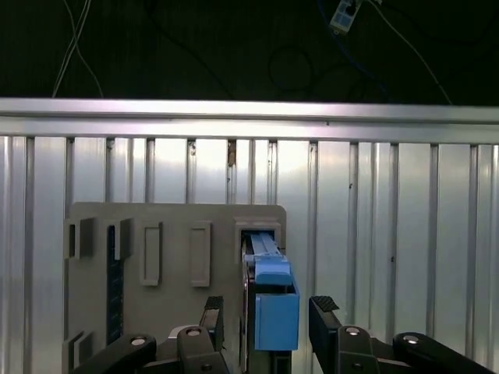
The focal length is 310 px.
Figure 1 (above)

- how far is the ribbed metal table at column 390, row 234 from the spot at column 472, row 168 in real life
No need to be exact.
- 105 mm
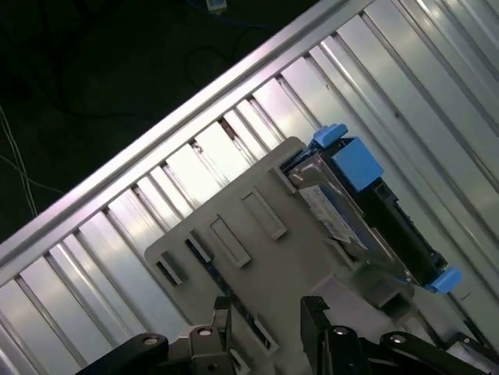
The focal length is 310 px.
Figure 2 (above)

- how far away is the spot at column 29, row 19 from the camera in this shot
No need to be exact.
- 1155 mm
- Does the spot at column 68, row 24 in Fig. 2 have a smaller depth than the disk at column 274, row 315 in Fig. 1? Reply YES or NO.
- NO
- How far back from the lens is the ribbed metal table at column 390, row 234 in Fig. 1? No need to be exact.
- 305 mm
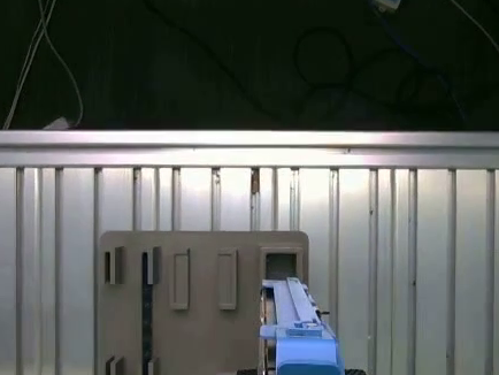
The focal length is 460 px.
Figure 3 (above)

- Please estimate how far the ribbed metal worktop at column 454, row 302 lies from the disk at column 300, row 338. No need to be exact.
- 369 mm
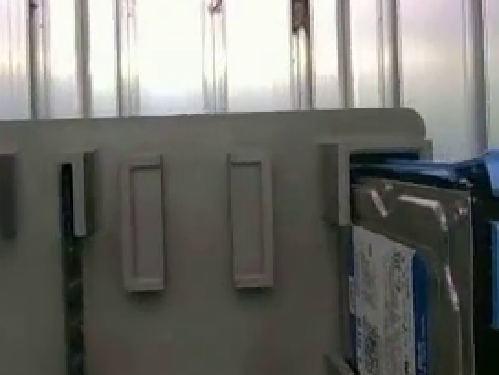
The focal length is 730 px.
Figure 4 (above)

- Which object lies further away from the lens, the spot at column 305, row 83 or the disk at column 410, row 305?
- the spot at column 305, row 83
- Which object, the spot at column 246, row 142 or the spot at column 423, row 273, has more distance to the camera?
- the spot at column 246, row 142
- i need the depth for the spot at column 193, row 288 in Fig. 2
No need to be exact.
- 326 mm
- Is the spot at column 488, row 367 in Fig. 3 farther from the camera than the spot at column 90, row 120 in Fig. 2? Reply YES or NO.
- NO
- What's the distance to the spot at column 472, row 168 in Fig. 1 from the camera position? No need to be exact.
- 303 mm
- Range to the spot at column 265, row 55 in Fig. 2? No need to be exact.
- 340 mm
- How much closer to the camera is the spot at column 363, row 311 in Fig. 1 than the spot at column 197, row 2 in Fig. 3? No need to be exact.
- 1019 mm
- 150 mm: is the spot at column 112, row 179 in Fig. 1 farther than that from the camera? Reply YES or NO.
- YES
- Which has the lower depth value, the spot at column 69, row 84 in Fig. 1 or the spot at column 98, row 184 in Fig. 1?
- the spot at column 98, row 184 in Fig. 1
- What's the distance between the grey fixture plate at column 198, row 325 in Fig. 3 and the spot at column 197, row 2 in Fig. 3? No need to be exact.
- 1099 mm
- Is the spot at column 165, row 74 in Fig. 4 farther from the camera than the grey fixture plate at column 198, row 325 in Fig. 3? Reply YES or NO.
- NO
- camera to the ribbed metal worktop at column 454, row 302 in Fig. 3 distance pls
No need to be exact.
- 445 mm
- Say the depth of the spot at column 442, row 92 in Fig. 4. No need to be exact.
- 336 mm
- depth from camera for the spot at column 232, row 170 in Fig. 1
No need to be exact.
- 308 mm
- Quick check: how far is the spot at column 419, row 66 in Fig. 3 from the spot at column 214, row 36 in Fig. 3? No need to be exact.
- 584 mm
